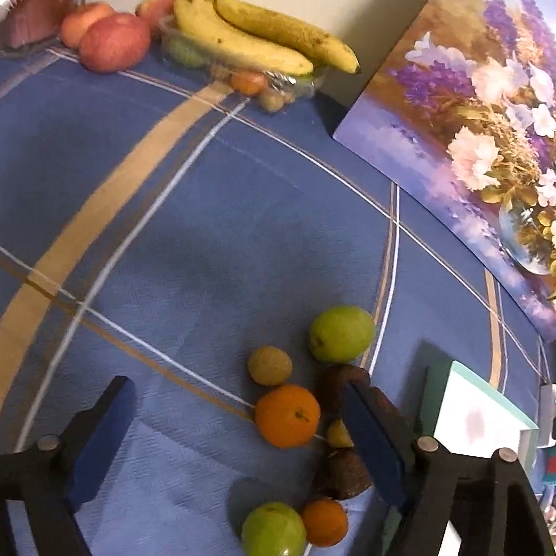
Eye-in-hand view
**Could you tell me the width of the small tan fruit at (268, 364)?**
I'd say 2.7 centimetres.

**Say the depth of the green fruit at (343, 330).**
Roughly 18.5 centimetres from the viewpoint.

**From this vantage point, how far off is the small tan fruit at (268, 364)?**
17.5 centimetres.

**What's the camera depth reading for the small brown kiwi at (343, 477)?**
Approximately 15.5 centimetres.

